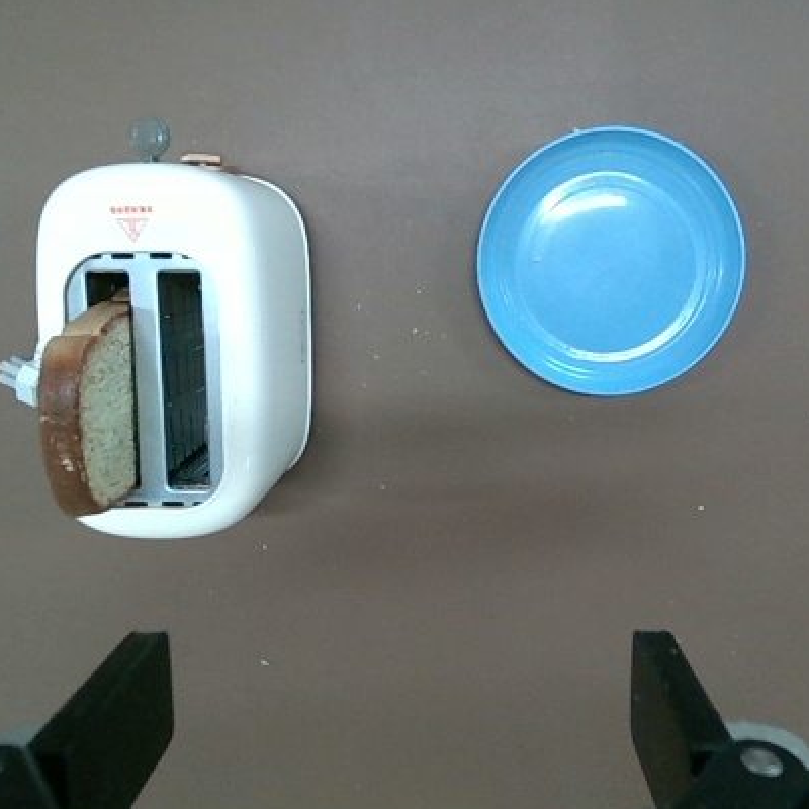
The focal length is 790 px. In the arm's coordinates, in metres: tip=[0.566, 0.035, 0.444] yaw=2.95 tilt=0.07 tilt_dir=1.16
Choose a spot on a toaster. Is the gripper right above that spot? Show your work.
Toaster: at (201, 241)
Where the gripper would land: (450, 340)
Gap right in the image ≈ -0.135 m
Gap up in the image ≈ 0.083 m
Image right, in the arm's axes = (cos(yaw), sin(yaw)) = (cos(2.95), sin(2.95)) = (-0.982, 0.190)
Image up, in the arm's axes = (-sin(yaw), cos(yaw)) = (-0.190, -0.982)
Move = gap right × image right + gap up × image up = -0.135 × (-0.982, 0.190) + 0.083 × (-0.190, -0.982) = (0.117, -0.107) m
Target = tip + move = (0.566, 0.035) + (0.117, -0.107) = (0.683, -0.072) m
Length of the move = √(0.117² + (-0.107)²) = 0.159 m
Lined up (within 0.02 m)? 0.159 ≥ 0.02, so no
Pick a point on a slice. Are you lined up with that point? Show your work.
Slice: at (85, 383)
Where the gripper would land: (450, 340)
Gap right in the image ≈ -0.177 m
Gap up in the image ≈ 0.015 m (measured parallel to the ground, though from here the point appears below the landing spot)
Image right, in the arm's axes = (cos(yaw), sin(yaw)) = (cos(2.95), sin(2.95)) = (-0.982, 0.190)
Image up, in the arm's axes = (-sin(yaw), cos(yaw)) = (-0.190, -0.982)
Move = gap right × image right + gap up × image up = -0.177 × (-0.982, 0.190) + 0.015 × (-0.190, -0.982) = (0.171, -0.048) m
Target = tip + move = (0.566, 0.035) + (0.171, -0.048) = (0.737, -0.013) m
Length of the move = √(0.171² + (-0.048)²) = 0.178 m
Lined up (within 0.02 m)? 0.178 ≥ 0.02, so no
